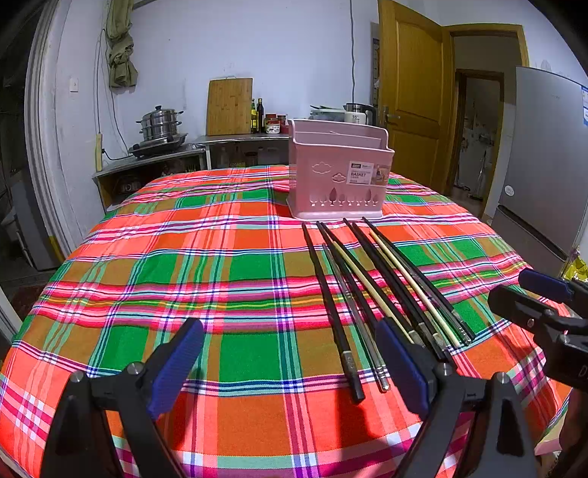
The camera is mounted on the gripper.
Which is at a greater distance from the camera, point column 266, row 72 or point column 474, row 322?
point column 266, row 72

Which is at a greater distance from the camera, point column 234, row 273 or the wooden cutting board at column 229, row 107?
the wooden cutting board at column 229, row 107

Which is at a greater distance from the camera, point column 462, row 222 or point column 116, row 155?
point column 116, row 155

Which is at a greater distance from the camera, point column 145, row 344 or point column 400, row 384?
point column 145, row 344

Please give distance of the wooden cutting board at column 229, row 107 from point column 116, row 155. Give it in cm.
87.3 centimetres

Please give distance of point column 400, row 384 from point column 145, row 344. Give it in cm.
17.6 centimetres

